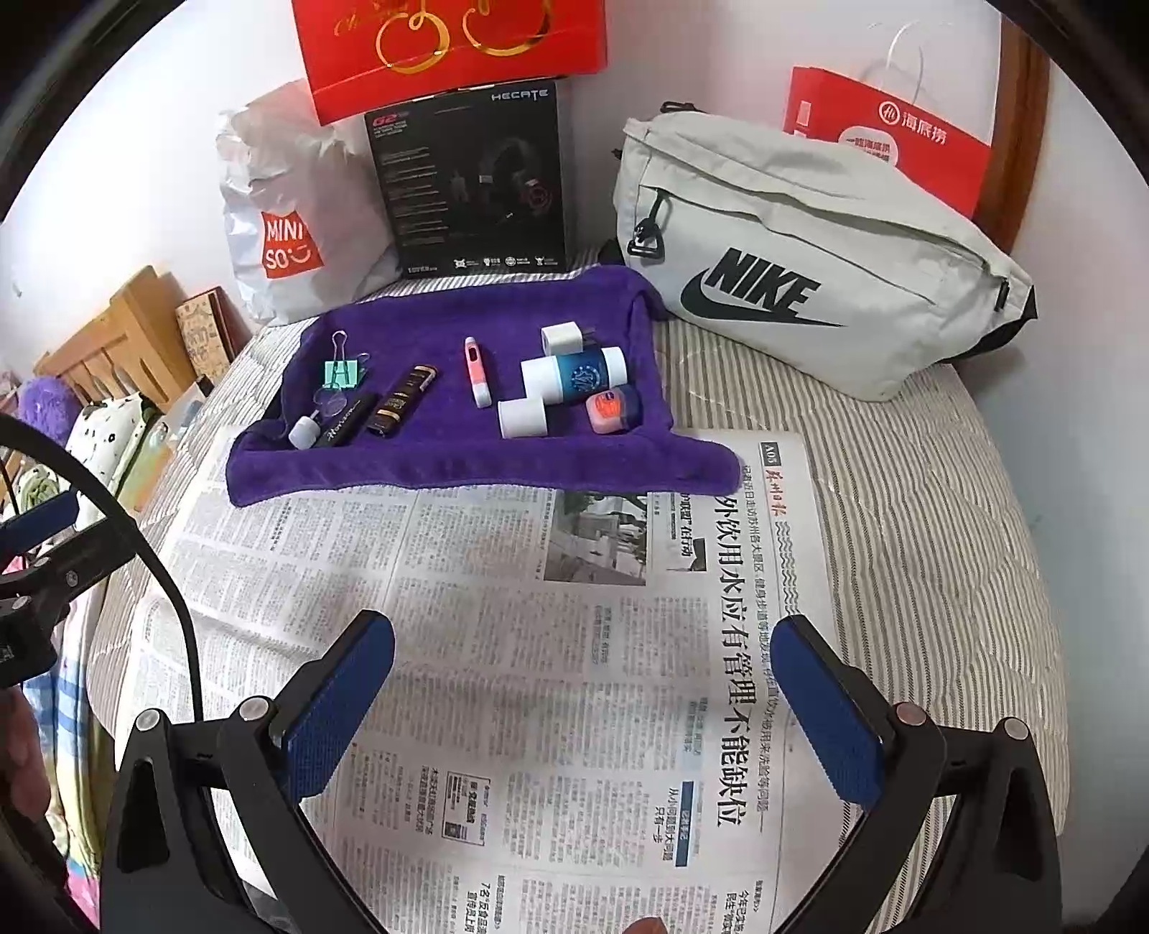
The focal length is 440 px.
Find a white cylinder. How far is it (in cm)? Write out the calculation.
Pixel: (520, 417)
Opposite edges: (499, 421), (546, 415)
Size in the image = √((546 - 499)² + (421 - 415)²) = 47 px
Real size ≈ 3.2 cm
Distance from the camera = focal length × real size / size in the image = 440 × 3.2 / 47 = 30.0 cm
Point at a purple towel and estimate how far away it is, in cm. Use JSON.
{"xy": [452, 442], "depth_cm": 27.5}
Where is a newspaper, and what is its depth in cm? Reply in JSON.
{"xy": [580, 747], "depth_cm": 19.6}
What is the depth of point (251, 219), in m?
0.334
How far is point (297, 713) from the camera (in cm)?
6.1
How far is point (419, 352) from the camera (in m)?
0.387
